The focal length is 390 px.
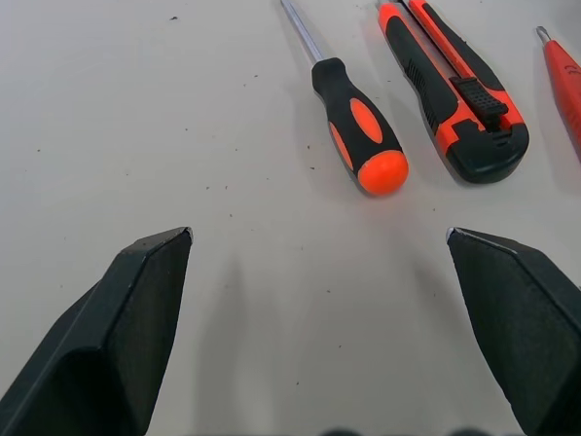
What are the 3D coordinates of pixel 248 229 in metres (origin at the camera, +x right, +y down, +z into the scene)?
(-0.018, 0.005, 0.169)

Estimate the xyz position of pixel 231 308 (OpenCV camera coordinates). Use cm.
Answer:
(-2.3, 3.6, 15.2)

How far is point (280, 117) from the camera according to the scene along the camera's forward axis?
0.201m

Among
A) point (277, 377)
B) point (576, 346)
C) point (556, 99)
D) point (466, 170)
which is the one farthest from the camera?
point (556, 99)

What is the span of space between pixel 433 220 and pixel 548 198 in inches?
2.04

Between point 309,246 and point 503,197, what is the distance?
8.9 centimetres

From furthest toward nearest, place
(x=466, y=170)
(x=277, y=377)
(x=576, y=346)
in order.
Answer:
(x=466, y=170) → (x=277, y=377) → (x=576, y=346)

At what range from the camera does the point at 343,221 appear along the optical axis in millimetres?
167

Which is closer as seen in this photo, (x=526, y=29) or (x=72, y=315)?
(x=72, y=315)

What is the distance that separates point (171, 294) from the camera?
0.087 m

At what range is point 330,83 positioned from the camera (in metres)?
0.187

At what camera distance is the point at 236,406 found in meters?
0.134

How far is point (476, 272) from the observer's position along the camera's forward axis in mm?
90

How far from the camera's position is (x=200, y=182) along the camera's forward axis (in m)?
0.185

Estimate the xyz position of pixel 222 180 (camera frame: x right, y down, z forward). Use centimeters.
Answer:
(-3.2, -1.8, 18.4)

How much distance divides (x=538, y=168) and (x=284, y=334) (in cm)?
13.6

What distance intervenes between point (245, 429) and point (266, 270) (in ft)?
0.193

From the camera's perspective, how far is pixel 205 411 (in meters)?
0.134

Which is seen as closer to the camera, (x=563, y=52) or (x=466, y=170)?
(x=466, y=170)

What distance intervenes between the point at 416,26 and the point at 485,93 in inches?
2.53

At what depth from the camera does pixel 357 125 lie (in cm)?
16.5

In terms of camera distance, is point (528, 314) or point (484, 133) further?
point (484, 133)

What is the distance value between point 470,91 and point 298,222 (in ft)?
0.331
